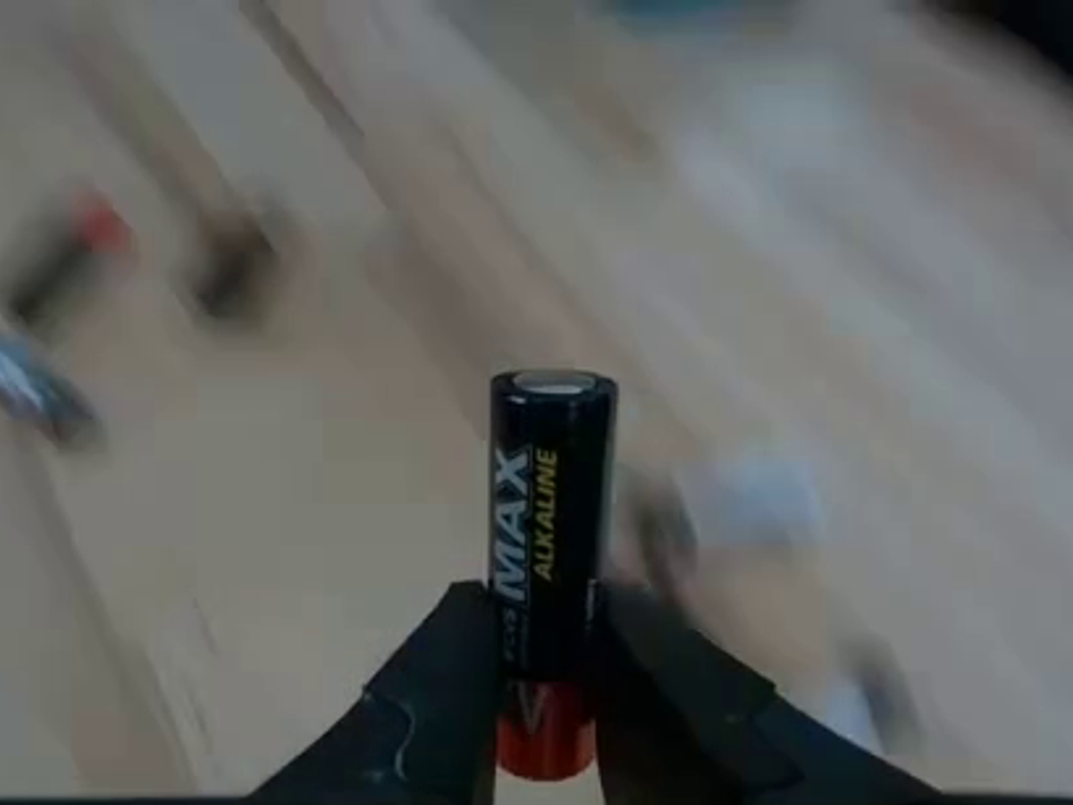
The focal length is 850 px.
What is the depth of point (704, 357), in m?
0.260
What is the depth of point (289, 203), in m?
0.291
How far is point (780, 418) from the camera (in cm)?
24.9
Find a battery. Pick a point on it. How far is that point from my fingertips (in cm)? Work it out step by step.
Where the fingertips would meet: pixel (540, 621), depth ≈ 10.9 cm
Battery: pixel (549, 405), depth ≈ 8.7 cm
Ahead = object depth − fingertip depth = 8.7 − 10.9 = -2.2 cm
Right of the fingertips ≈ -0.1 cm
Down from the fingertips ≈ -2.6 cm
Total distance = √(ahead² + right² + down²) = √((-2.2)² + (-0.1)² + (-2.6)²) = 3.4 cm
